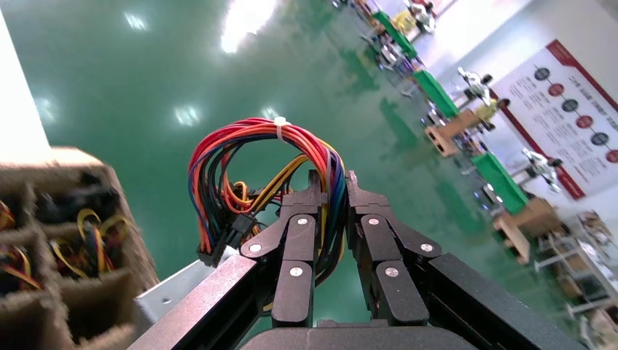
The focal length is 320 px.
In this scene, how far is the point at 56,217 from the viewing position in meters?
0.432

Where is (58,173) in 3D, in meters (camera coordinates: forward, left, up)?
(0.455, 0.364, 0.008)

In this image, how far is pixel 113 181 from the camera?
48.6 cm

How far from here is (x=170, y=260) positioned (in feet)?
4.896

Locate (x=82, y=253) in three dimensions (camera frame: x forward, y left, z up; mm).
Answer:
(439, 318, -104)

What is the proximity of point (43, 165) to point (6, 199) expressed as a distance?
59 millimetres

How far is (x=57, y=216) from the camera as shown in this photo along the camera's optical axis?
43.3cm

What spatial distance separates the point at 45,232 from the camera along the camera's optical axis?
41.3cm

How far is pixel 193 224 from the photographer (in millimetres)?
1672

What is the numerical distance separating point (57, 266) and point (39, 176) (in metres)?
0.128

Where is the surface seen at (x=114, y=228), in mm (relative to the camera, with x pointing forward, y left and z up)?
(465, 290, -74)

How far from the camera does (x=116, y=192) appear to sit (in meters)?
0.478

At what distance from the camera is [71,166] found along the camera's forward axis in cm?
46.4

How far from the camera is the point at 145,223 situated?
151.1 cm
